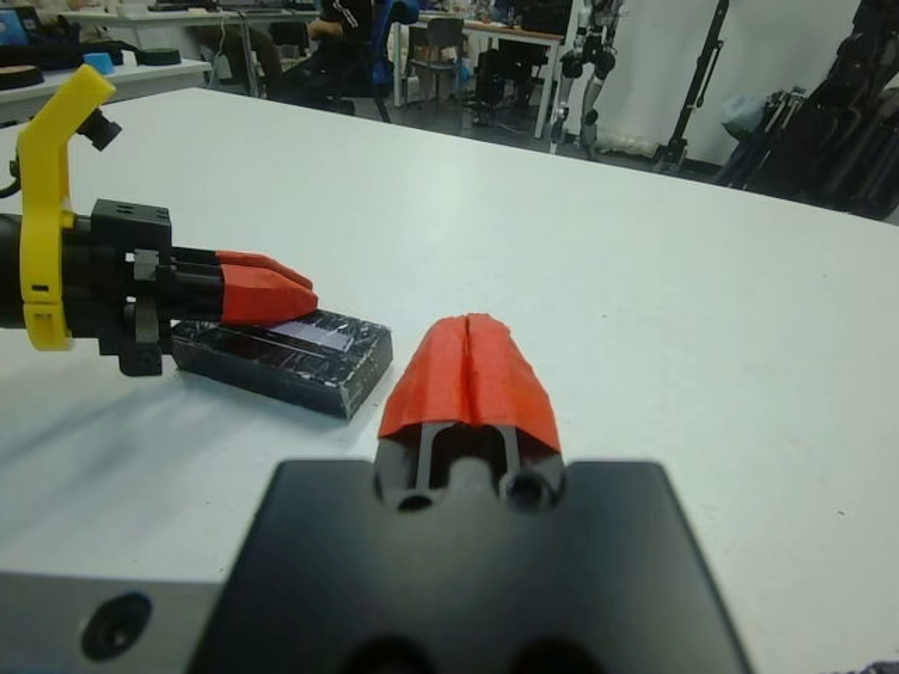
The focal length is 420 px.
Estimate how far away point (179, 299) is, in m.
0.188
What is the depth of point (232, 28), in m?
2.638
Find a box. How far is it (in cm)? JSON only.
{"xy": [319, 361], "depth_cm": 21.9}
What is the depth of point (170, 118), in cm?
60.0
